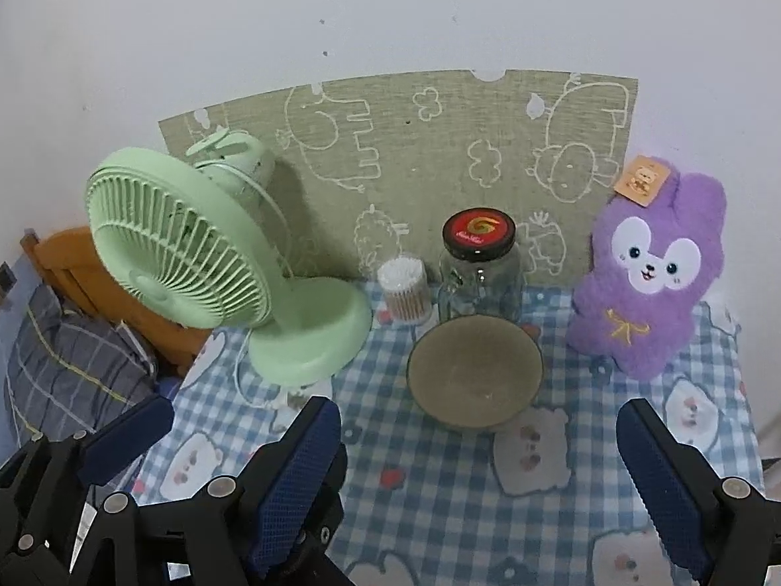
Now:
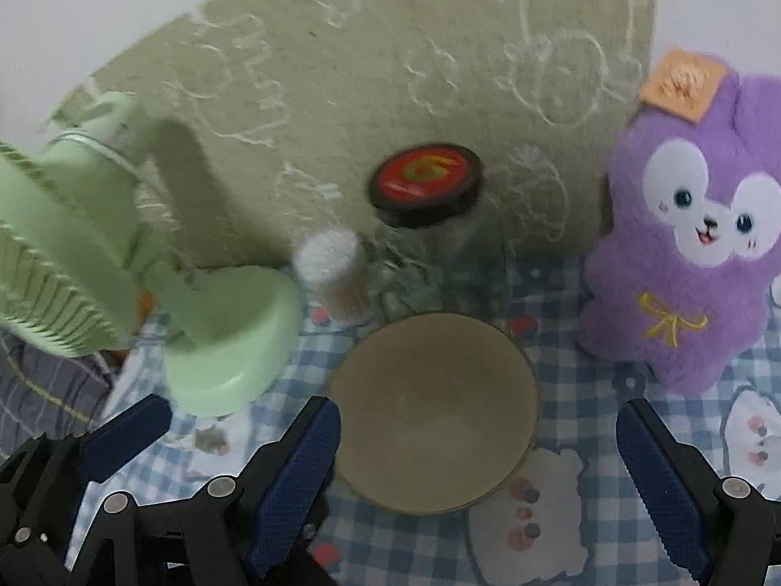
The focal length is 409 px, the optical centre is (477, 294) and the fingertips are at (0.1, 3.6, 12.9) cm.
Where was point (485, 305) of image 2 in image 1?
[506, 315]
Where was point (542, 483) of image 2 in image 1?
[541, 429]
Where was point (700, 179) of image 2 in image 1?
[646, 241]
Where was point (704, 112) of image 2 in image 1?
[652, 199]
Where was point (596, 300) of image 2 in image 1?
[580, 314]
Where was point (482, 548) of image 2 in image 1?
[502, 469]
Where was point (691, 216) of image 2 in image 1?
[638, 263]
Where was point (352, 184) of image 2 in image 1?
[418, 226]
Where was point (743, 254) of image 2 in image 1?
[671, 287]
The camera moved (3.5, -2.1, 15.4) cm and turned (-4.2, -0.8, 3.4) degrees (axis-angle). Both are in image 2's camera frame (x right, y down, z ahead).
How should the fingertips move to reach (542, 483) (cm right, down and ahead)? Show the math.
In image 1: (541, 429)
Lens distortion: too large to triangulate
Estimated depth ≈ 24.3 cm
Right of the camera ≈ 4.2 cm
Down from the camera ≈ 12.2 cm
Offset = (right, down, depth) - fingertips = (4.2, 12.2, 24.3) - (0.1, 3.6, 12.9) = (4.1, 8.6, 11.4) cm
Would closing now pinch that exact spot? no
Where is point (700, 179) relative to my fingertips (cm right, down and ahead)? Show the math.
In image 1: (646, 241)
Lens distortion: too large to triangulate
Estimated depth ≈ 19.5 cm
Right of the camera ≈ 12.3 cm
Down from the camera ≈ -6.3 cm
Offset = (right, down, depth) - fingertips = (12.3, -6.3, 19.5) - (0.1, 3.6, 12.9) = (12.2, -9.9, 6.6) cm
Would closing now pinch that exact spot? no
